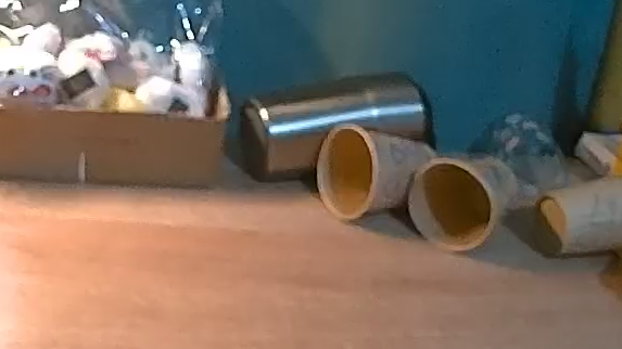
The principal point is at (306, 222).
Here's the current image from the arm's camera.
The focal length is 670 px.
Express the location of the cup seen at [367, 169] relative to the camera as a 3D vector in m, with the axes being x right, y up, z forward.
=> [0.048, 0.024, 0.530]
